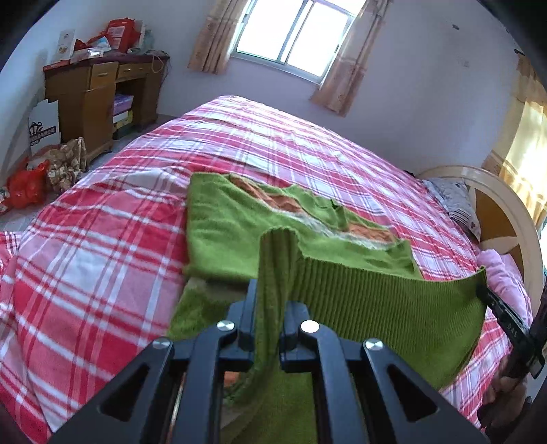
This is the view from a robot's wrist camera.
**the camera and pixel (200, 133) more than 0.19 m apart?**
Yes

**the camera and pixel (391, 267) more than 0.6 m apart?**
No

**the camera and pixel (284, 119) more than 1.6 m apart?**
No

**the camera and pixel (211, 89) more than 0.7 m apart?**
Yes

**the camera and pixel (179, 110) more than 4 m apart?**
No

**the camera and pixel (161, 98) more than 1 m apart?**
Yes

